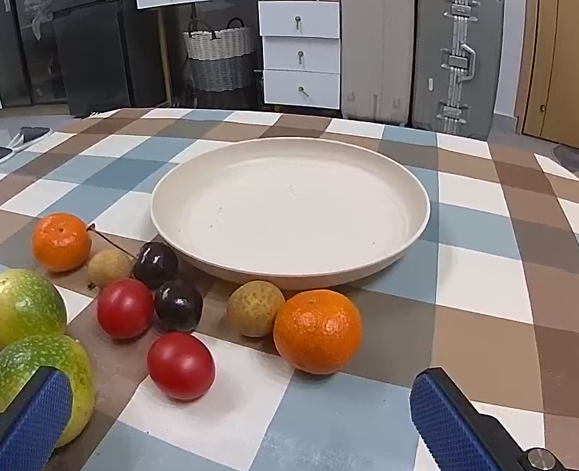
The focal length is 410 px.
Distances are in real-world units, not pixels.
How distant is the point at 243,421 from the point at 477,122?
1.959m

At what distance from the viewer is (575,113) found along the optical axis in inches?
88.49

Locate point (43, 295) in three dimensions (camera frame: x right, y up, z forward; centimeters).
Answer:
(-13.6, -3.3, 19.8)

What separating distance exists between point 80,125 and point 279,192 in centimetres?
42.1

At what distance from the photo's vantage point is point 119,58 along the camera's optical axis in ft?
7.016

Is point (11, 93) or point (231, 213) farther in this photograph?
point (11, 93)

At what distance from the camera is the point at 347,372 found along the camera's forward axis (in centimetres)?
21.2

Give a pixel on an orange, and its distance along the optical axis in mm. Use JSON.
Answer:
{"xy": [318, 330], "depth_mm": 194}

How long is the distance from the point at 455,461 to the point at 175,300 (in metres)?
0.180

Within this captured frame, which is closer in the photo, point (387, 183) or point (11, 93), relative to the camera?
point (387, 183)

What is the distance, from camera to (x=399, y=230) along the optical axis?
0.313 meters

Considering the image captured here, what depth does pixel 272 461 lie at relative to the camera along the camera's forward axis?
0.551 ft

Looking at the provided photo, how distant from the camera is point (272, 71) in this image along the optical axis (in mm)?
2017

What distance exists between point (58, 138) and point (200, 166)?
1.126 feet

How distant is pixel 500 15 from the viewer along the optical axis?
4.797 feet

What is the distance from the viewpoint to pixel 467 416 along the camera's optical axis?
0.083 metres

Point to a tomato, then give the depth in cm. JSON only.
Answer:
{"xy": [180, 364], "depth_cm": 18.4}

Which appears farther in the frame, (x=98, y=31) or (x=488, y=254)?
(x=98, y=31)

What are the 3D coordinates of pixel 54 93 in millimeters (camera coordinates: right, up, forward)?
(-1716, 1092, 2586)
